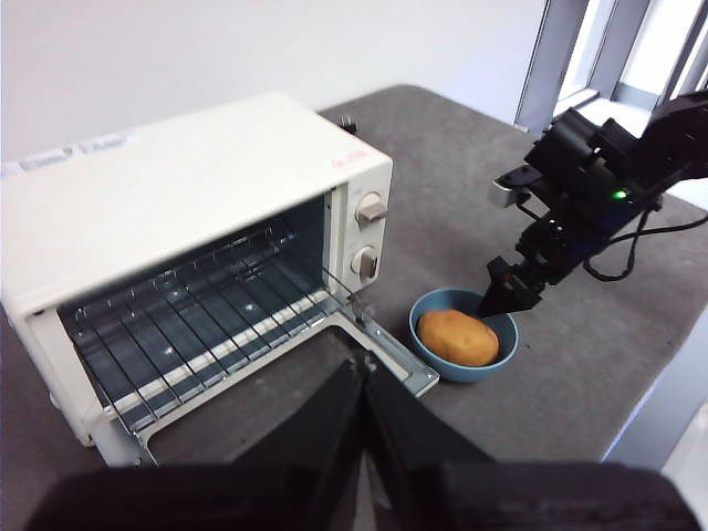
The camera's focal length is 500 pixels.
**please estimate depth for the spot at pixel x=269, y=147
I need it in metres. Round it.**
That's 0.52 metres.

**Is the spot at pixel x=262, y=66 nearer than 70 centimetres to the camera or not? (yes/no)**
No.

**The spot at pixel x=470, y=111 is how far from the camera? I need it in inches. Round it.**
The depth is 44 inches.

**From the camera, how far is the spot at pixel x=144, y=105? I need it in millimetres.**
It's 802 millimetres away.

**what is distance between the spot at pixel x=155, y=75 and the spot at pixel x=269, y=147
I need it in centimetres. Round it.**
Around 40 centimetres.

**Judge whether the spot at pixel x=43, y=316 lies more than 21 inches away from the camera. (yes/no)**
No.

